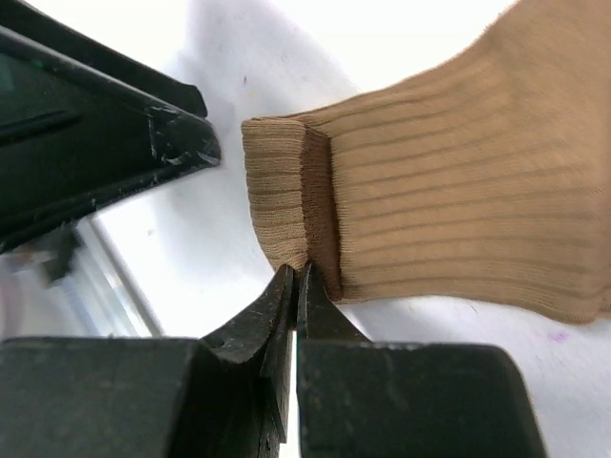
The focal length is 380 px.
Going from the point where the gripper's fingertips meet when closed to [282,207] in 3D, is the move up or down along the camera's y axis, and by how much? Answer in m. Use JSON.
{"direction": "up", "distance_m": 0.026}

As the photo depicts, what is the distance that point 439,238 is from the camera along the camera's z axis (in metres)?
0.127

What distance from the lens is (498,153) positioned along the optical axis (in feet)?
0.374

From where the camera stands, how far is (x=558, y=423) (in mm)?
121

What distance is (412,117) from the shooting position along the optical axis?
0.128 meters

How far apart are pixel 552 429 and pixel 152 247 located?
22.3cm

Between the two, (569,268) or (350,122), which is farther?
(350,122)

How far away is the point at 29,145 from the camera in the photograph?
0.292ft

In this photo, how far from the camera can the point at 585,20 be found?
10.1 centimetres

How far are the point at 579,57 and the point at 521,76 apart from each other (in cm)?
1.4

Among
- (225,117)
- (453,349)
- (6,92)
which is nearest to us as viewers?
(453,349)

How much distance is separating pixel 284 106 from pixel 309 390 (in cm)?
14.9

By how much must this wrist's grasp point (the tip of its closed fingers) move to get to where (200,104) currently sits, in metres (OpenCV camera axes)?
(-0.046, -0.074, 0.020)

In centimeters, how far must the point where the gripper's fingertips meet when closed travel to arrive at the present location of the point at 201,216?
8.4

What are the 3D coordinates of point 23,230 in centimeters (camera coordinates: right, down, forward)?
(-7.1, 0.1, 9.1)

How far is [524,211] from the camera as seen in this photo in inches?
4.40

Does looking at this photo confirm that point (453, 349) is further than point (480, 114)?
No

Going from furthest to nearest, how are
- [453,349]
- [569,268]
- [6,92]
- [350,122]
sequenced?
[350,122]
[569,268]
[6,92]
[453,349]

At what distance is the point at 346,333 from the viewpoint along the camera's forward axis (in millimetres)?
81

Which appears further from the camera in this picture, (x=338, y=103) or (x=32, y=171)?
(x=338, y=103)

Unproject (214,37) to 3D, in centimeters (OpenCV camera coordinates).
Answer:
(-4.8, -9.2, 18.1)

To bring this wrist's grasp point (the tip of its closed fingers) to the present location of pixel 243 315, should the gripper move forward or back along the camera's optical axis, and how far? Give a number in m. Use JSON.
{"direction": "back", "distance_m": 0.056}

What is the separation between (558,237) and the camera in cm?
10.8

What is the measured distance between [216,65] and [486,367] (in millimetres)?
187

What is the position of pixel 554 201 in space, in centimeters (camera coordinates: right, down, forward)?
(7.0, -0.7, 10.8)

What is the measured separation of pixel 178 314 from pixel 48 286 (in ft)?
0.587

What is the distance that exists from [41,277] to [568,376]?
0.391 metres
